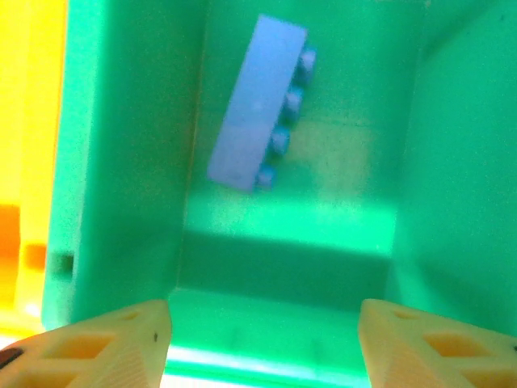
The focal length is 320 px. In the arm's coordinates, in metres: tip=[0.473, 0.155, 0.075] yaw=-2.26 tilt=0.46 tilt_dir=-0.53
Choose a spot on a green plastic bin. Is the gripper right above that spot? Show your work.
Green plastic bin: pixel (122, 162)
Where the gripper would land: (273, 270)
Offset right in the picture ≈ -0.038 m
Offset up in the picture ≈ 0.045 m
Picture right, in the arm's axes = (cos(yaw), sin(yaw)) = (cos(-2.26), sin(-2.26)) = (-0.636, -0.772)
Picture up, in the arm's axes = (-sin(yaw), cos(yaw)) = (0.772, -0.636)
Move = offset right × picture right + offset up × picture up = -0.038 × (-0.636, -0.772) + 0.045 × (0.772, -0.636) = (0.059, 0.001) m
Goal = tip + move = (0.473, 0.155) + (0.059, 0.001) = (0.532, 0.156) m
Length of the move = √(0.059² + 0.001²) = 0.059 m
Lined up (within 0.02 m)? 0.059 ≥ 0.02, so no
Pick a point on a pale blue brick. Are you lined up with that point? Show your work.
Pale blue brick: pixel (257, 106)
Where the gripper would land: (273, 270)
Offset right in the picture ≈ -0.003 m
Offset up in the picture ≈ 0.069 m
Picture right, in the arm's axes = (cos(yaw), sin(yaw)) = (cos(-2.26), sin(-2.26)) = (-0.636, -0.772)
Picture up, in the arm's axes = (-sin(yaw), cos(yaw)) = (0.772, -0.636)
Move = offset right × picture right + offset up × picture up = -0.003 × (-0.636, -0.772) + 0.069 × (0.772, -0.636) = (0.055, -0.042) m
Goal = tip + move = (0.473, 0.155) + (0.055, -0.042) = (0.528, 0.113) m
Length of the move = √(0.055² + (-0.042)²) = 0.069 m
Lined up (within 0.02 m)? 0.069 ≥ 0.02, so no
